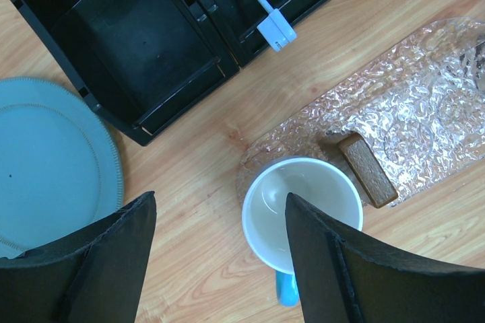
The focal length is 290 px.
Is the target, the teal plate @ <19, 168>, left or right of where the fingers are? left
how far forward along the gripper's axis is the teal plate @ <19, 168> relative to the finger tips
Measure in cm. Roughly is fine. 12
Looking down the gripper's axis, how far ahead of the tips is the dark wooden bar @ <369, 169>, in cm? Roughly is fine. 5
